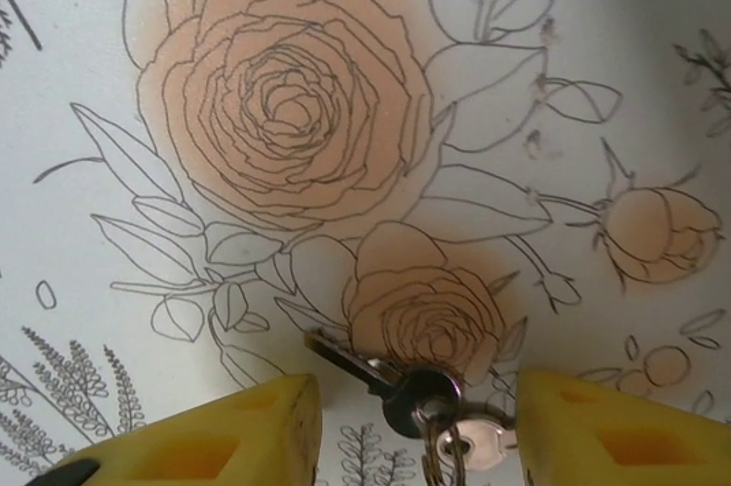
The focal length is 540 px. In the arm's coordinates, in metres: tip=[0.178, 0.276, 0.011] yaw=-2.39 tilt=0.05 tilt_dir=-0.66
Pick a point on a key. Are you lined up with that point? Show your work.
Key: at (402, 391)
Where the gripper would land: (417, 396)
Offset right in the image ≈ -0.002 m
Offset up in the image ≈ 0.001 m
Image right, in the arm's axes = (cos(yaw), sin(yaw)) = (cos(-2.39), sin(-2.39)) = (-0.731, -0.683)
Image up, in the arm's axes = (-sin(yaw), cos(yaw)) = (0.683, -0.731)
Move = offset right × image right + offset up × image up = -0.002 × (-0.731, -0.683) + 0.001 × (0.683, -0.731) = (0.002, 0.001) m
Target = tip + move = (0.178, 0.276) + (0.002, 0.001) = (0.180, 0.277) m
Length of the move = √(0.002² + 0.001²) = 0.002 m
Lined up (within 0.02 m)? 0.002 < 0.02, so yes
